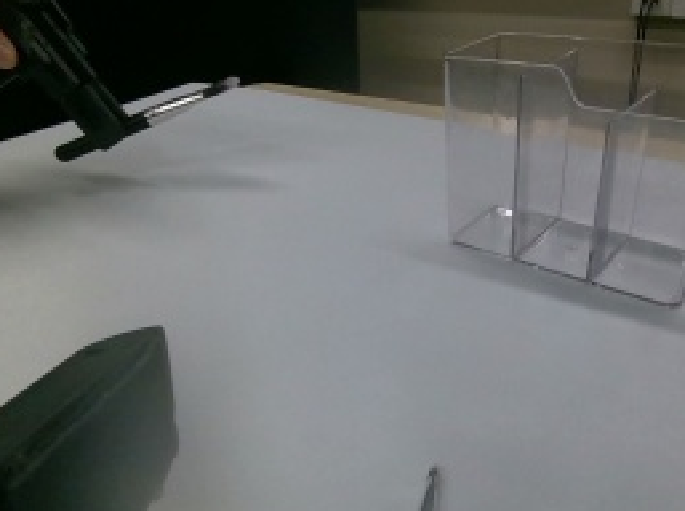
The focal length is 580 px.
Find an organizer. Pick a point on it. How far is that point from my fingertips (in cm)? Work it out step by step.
Where the fingertips would meet: at (446, 351), depth: about 11.2 cm
Organizer: at (595, 126), depth: about 24.1 cm
Ahead = object depth - fingertip depth = 24.1 - 11.2 = 12.9 cm
Right of the fingertips: about 7.3 cm
Down from the fingertips: about -8.5 cm
Straight-line distance = sqrt(ahead^2 + right^2 + down^2) = sqrt(12.9^2 + 7.3^2 + (-8.5)^2) = 17.1 cm
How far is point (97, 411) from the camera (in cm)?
6.7
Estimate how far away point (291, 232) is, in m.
0.350
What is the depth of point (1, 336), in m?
0.280
